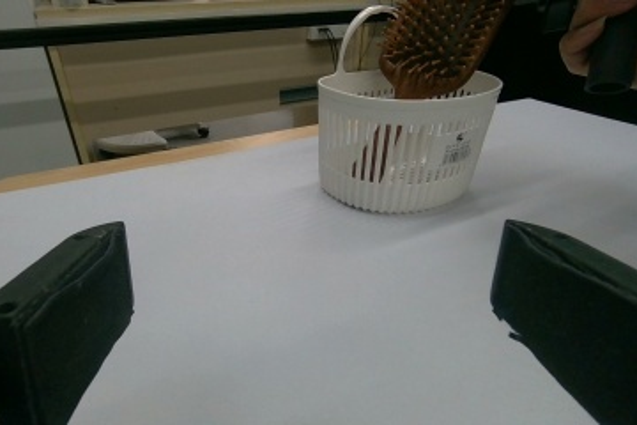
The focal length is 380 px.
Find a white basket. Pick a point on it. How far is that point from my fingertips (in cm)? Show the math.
Where the fingertips would meet: at (304, 234), depth ≈ 11.2 cm
White basket: at (400, 146), depth ≈ 29.4 cm
Ahead = object depth - fingertip depth = 29.4 - 11.2 = 18.2 cm
Right of the fingertips ≈ 9.2 cm
Down from the fingertips ≈ -5.7 cm
Straight-line distance = sqrt(ahead^2 + right^2 + down^2) = sqrt(18.2^2 + 9.2^2 + (-5.7)^2) = 21.2 cm
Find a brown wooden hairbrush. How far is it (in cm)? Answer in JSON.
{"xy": [441, 30], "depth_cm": 30.2}
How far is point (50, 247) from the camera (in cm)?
30.0
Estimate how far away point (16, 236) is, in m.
0.314
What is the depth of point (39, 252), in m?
0.294
